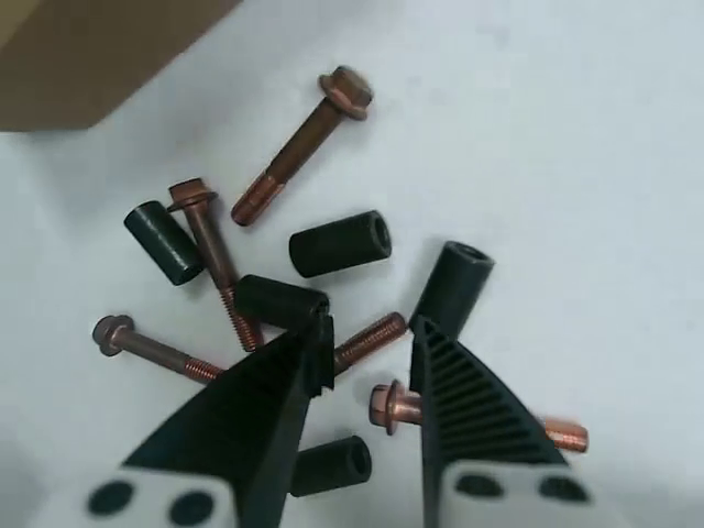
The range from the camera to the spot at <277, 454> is 9 centimetres.
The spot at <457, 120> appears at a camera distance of 16 centimetres.
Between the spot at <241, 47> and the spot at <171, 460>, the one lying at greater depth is the spot at <241, 47>.
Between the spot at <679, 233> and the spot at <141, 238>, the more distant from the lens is the spot at <141, 238>.
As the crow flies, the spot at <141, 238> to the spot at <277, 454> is 13 centimetres.
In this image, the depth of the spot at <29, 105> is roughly 19 centimetres.
